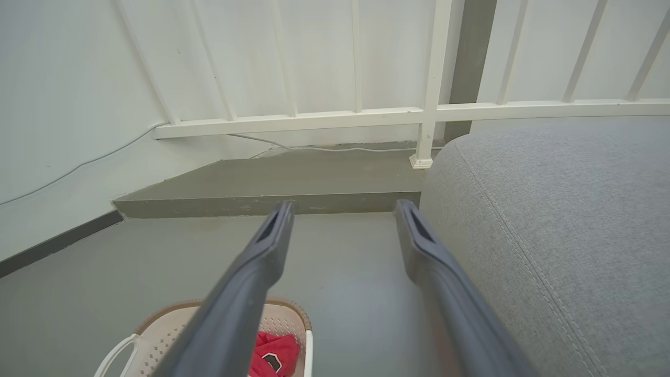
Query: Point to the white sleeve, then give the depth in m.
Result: I don't see any white sleeve in this image.
Query: Depth of the basket at (293, 319) from the viewer?
Result: 0.412 metres, roughly.
